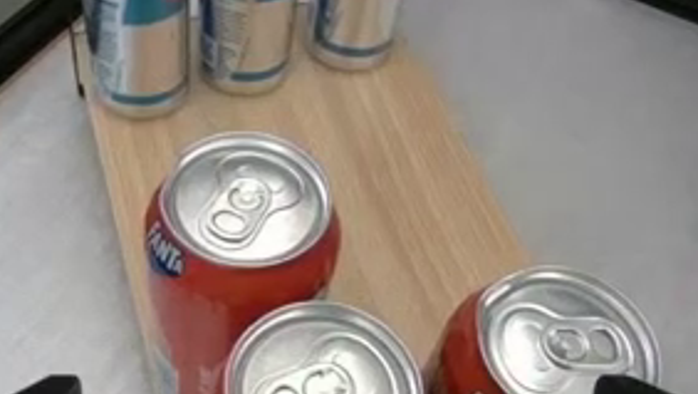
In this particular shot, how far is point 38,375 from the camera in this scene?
370mm

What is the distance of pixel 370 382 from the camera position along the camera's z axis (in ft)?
0.713

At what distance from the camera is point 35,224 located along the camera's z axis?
42.6 centimetres

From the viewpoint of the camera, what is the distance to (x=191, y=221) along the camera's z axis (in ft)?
0.794

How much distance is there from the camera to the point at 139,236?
1.251ft

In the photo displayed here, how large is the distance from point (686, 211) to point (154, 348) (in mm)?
344

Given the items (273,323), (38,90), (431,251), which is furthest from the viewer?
(38,90)

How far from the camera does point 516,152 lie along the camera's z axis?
0.523m

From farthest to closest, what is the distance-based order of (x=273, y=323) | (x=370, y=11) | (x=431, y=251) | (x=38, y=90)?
(x=38, y=90) → (x=370, y=11) → (x=431, y=251) → (x=273, y=323)

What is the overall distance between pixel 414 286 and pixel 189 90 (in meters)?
0.166

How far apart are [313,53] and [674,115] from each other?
256 mm

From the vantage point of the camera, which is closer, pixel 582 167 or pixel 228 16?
pixel 228 16

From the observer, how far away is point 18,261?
409 mm

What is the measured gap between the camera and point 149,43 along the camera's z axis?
1.284 ft

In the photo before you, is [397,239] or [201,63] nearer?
[397,239]

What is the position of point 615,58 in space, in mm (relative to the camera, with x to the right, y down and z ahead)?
(185, -96, 599)

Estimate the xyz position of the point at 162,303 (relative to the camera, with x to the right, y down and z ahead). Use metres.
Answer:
(-0.062, 0.035, 0.258)

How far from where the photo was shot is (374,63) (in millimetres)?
480

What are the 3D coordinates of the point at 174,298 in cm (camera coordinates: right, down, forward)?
(-5.6, 3.2, 24.8)

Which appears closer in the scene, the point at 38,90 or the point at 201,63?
the point at 201,63

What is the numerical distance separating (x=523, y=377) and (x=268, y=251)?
8.1 cm

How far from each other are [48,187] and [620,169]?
0.350 meters

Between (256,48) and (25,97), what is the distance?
0.162 meters
